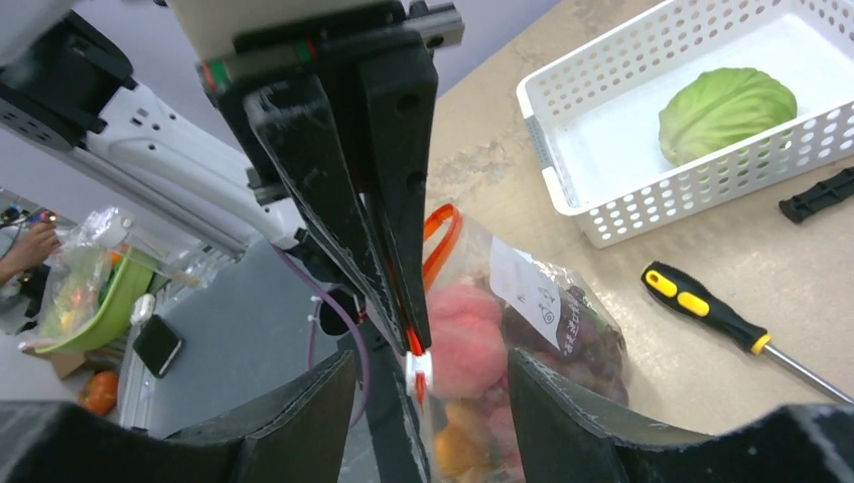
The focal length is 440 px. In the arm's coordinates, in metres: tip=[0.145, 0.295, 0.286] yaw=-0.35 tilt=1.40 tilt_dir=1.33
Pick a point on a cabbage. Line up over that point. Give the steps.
Cabbage: pixel (733, 103)
Where the gripper would land: (614, 472)
Error right in the image ≈ 0.172 m
Error up in the image ≈ 0.236 m
Image right, in the arm's axes = (cos(yaw), sin(yaw)) = (cos(-0.35), sin(-0.35)) = (0.939, -0.343)
Image up, in the arm's axes = (-sin(yaw), cos(yaw)) = (0.343, 0.939)
Move = error right × image right + error up × image up = 0.172 × (0.939, -0.343) + 0.236 × (0.343, 0.939) = (0.242, 0.163) m
New position = tip + move = (0.145, 0.295) + (0.242, 0.163) = (0.387, 0.458) m
Distance to move = √(0.242² + 0.163²) = 0.292 m
Lined up before the move (within 0.02 m)? 0.292 ≥ 0.02, so no
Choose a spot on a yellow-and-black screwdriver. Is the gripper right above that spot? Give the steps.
Yellow-and-black screwdriver: pixel (674, 287)
Where the gripper would land: (614, 472)
Error right in the image ≈ 0.085 m
Error up in the image ≈ 0.125 m
Image right, in the arm's axes = (cos(yaw), sin(yaw)) = (cos(-0.35), sin(-0.35)) = (0.939, -0.343)
Image up, in the arm's axes = (-sin(yaw), cos(yaw)) = (0.343, 0.939)
Move = error right × image right + error up × image up = 0.085 × (0.939, -0.343) + 0.125 × (0.343, 0.939) = (0.123, 0.088) m
New position = tip + move = (0.145, 0.295) + (0.123, 0.088) = (0.268, 0.383) m
Distance to move = √(0.123² + 0.088²) = 0.151 m
Lined up (within 0.02 m)? 0.151 ≥ 0.02, so no
